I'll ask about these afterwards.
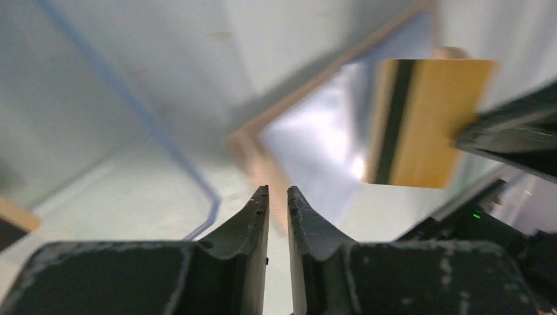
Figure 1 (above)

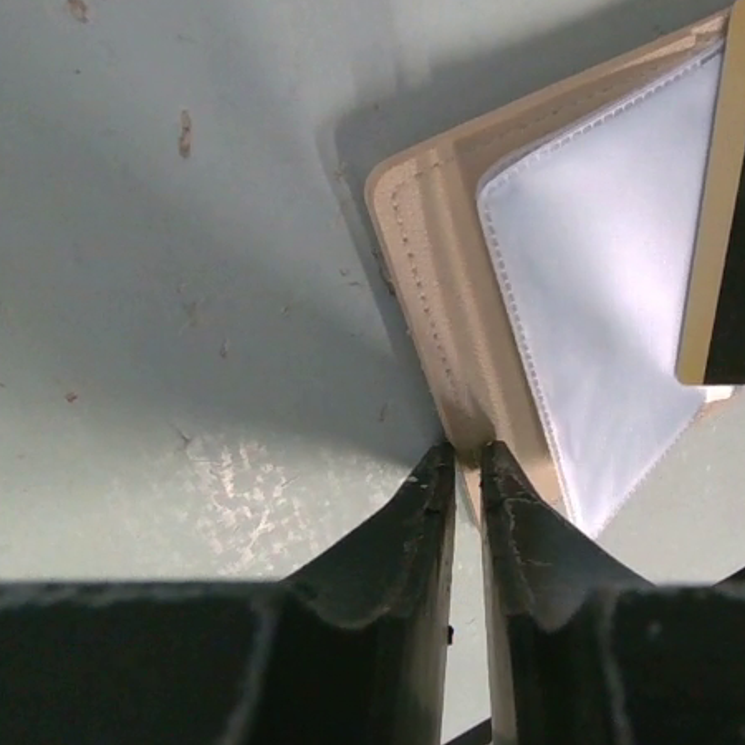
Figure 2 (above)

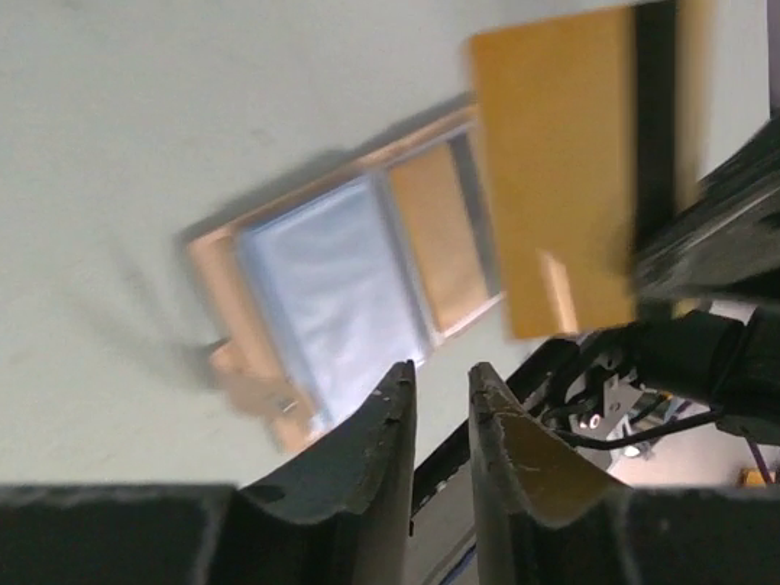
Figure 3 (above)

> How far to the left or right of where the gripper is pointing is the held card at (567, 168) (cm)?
Right by 3.0 cm.
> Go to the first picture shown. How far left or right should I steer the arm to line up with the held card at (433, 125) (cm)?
Right by 8.7 cm.
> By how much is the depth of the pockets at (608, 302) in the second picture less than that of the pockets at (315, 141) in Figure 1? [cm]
3.4 cm.
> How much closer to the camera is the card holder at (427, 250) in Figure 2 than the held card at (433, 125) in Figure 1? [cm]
4.4 cm.
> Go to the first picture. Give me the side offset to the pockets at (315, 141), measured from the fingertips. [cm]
Right by 2.3 cm.
